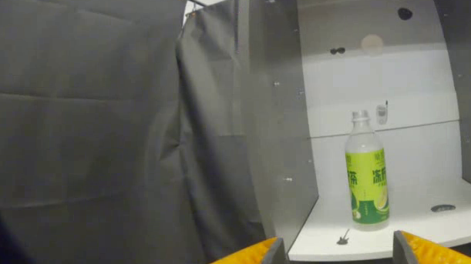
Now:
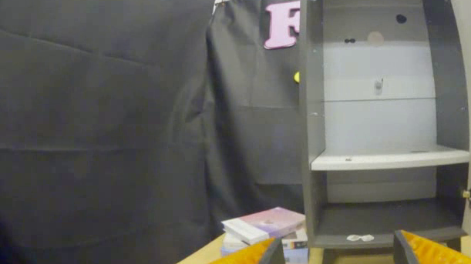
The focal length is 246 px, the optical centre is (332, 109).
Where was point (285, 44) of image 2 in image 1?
hidden
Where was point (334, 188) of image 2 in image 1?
hidden
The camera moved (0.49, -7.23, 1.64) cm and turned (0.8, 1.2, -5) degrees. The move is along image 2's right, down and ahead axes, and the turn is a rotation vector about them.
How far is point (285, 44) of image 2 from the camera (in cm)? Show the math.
In image 1: hidden, so can't triangulate
Depth ≈ 124.4 cm
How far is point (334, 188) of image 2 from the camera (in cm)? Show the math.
In image 1: hidden, so can't triangulate
Depth ≈ 75.2 cm
